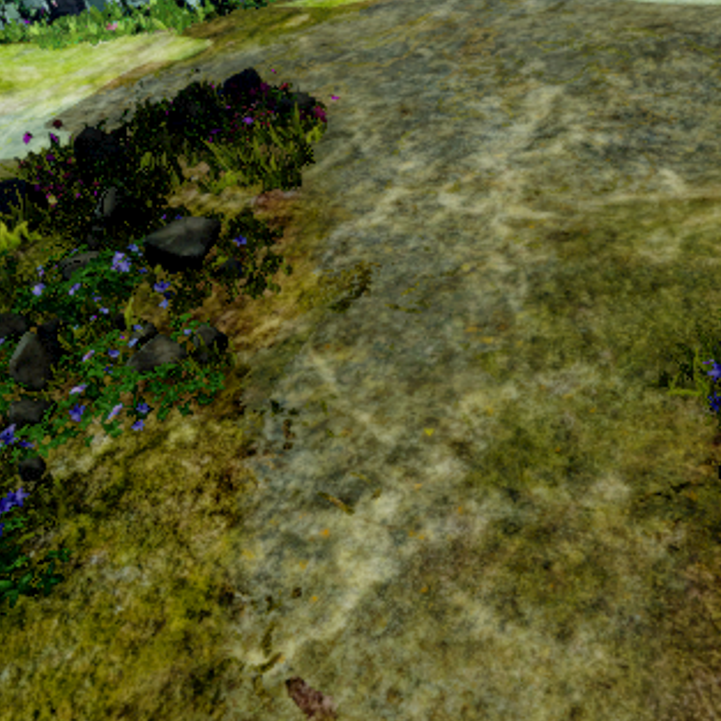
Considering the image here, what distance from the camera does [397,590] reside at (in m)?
3.36

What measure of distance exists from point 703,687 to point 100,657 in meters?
2.57

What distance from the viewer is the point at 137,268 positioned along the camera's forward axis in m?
6.15

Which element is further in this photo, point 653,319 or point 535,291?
point 535,291

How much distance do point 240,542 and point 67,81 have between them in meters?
9.38

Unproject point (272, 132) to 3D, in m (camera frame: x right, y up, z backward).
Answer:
(-0.84, 2.21, -7.10)

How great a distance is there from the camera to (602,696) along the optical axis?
111 inches

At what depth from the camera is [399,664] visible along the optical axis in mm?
3094

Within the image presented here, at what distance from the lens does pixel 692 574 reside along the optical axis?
310 centimetres

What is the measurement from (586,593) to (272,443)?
1902 millimetres

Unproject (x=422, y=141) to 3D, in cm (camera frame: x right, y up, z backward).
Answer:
(59, 206, -686)

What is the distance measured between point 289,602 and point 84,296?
329 cm

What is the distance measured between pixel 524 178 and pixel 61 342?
3782mm

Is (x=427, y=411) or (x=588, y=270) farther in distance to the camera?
(x=588, y=270)

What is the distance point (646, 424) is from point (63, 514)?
10.5 ft

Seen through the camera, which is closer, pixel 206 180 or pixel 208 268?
pixel 208 268

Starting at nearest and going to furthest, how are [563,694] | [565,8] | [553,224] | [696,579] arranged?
[563,694], [696,579], [553,224], [565,8]

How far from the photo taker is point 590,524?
3.40 m

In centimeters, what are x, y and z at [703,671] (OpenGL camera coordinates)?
(132, -119, -280)

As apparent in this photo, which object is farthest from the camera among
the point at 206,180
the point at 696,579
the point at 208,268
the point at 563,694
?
the point at 206,180

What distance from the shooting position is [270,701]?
10.2 feet

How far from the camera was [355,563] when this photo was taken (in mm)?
3515

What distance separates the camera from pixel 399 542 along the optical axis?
11.6ft
